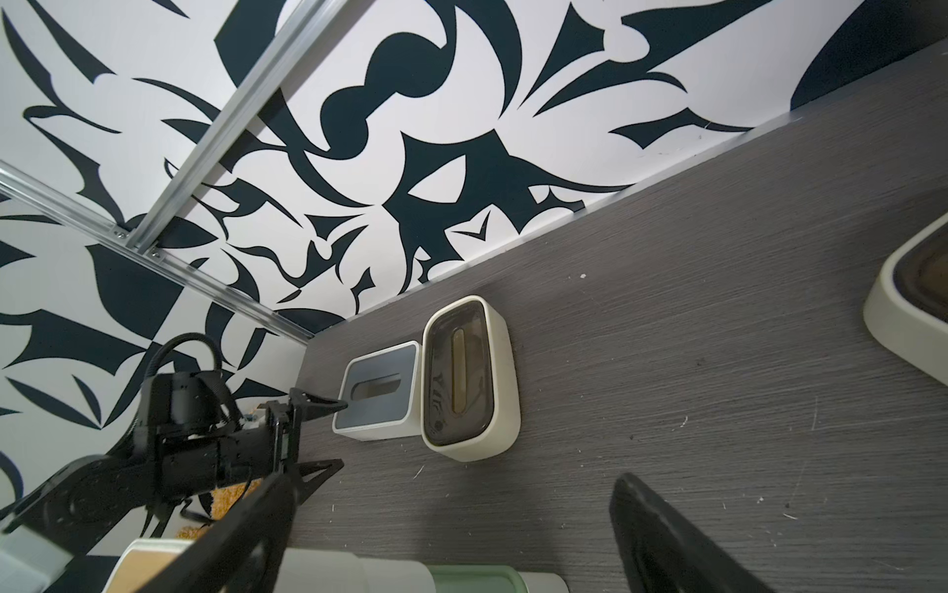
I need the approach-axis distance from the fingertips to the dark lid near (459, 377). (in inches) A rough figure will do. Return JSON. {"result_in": 11}
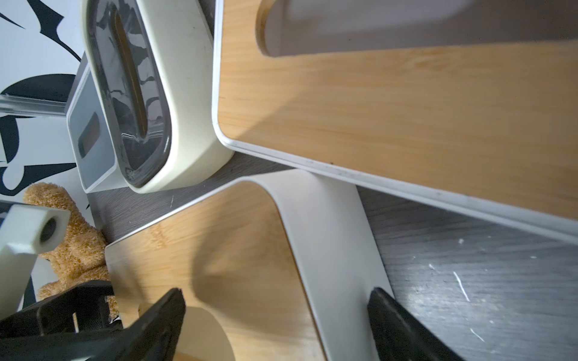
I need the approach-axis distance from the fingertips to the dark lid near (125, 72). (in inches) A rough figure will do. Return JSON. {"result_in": 5}
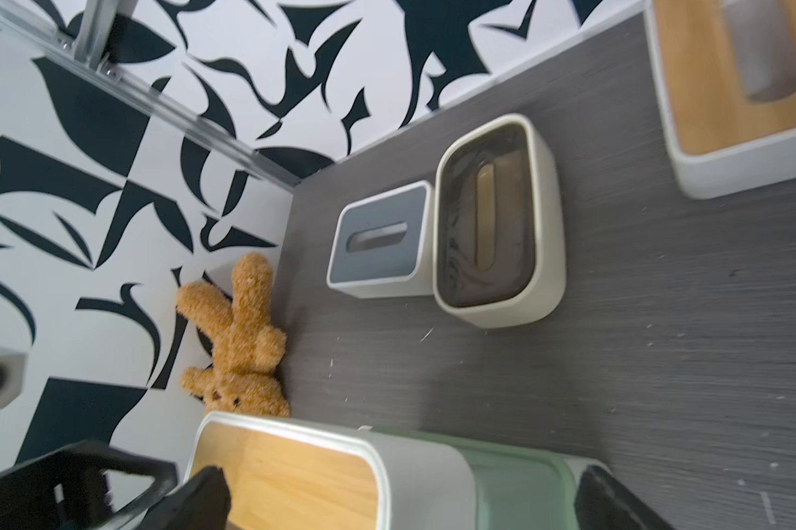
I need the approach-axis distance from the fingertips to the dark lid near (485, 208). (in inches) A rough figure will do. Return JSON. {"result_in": 12}
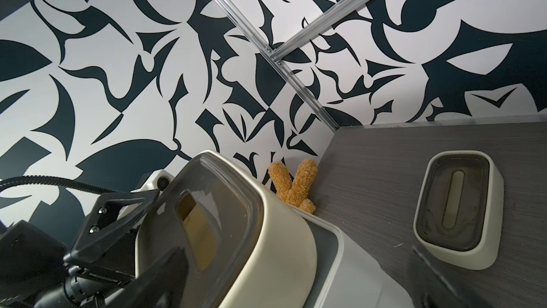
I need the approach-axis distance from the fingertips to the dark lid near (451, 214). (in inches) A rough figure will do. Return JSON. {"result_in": 10}
